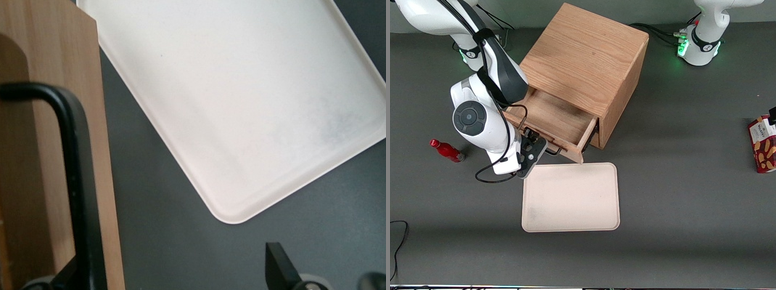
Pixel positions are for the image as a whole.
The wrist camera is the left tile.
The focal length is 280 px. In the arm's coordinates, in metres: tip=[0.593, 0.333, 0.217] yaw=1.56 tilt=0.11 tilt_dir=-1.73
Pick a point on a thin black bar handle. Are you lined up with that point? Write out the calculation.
Thin black bar handle: at (82, 195)
Spot straight below the gripper: (210, 171)
Error right in the picture ≈ -0.031 m
Error up in the picture ≈ 0.041 m (measured in the arm's xy plane; from this camera angle, the point appears below the landing spot)
Picture right, in the arm's axes = (cos(yaw), sin(yaw)) = (cos(1.56), sin(1.56)) = (0.011, 1.000)
Picture up, in the arm's axes = (-sin(yaw), cos(yaw)) = (-1.000, 0.011)
Move = error right × picture right + error up × picture up = -0.031 × (0.011, 1.000) + 0.041 × (-1.000, 0.011) = (-0.041, -0.031) m
New position = tip + move = (0.593, 0.333) + (-0.041, -0.031) = (0.552, 0.302) m
Length of the move = √((-0.041)² + (-0.031)²) = 0.051 m
Lined up (within 0.02 m)? 0.051 ≥ 0.02, so no
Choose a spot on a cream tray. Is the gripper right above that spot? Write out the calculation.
Cream tray: at (252, 85)
Spot straight below the gripper: (210, 171)
Error right in the picture ≈ 0.057 m
Error up in the picture ≈ 0.113 m
Picture right, in the arm's axes = (cos(yaw), sin(yaw)) = (cos(1.56), sin(1.56)) = (0.011, 1.000)
Picture up, in the arm's axes = (-sin(yaw), cos(yaw)) = (-1.000, 0.011)
Move = error right × picture right + error up × picture up = 0.057 × (0.011, 1.000) + 0.113 × (-1.000, 0.011) = (-0.112, 0.058) m
New position = tip + move = (0.593, 0.333) + (-0.112, 0.058) = (0.481, 0.391) m
Length of the move = √((-0.112)² + 0.058²) = 0.126 m
Lined up (within 0.02 m)? 0.126 ≥ 0.02, so no
